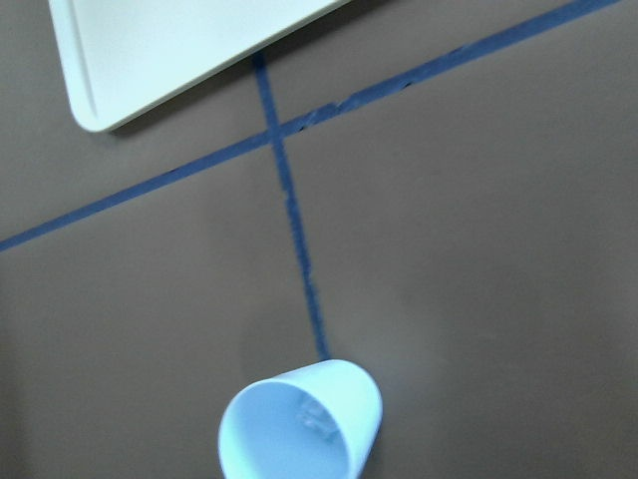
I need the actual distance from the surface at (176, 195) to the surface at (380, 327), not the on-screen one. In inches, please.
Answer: Approximately 7.4 inches.
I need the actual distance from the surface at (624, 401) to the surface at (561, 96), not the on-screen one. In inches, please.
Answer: Approximately 6.6 inches.
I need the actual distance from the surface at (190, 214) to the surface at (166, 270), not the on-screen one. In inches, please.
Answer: Approximately 2.0 inches.
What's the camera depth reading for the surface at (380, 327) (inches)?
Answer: It's 11.7 inches away.
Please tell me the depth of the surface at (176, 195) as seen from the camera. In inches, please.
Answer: Approximately 14.3 inches.
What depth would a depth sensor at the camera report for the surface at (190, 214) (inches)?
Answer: I'd estimate 14.0 inches.
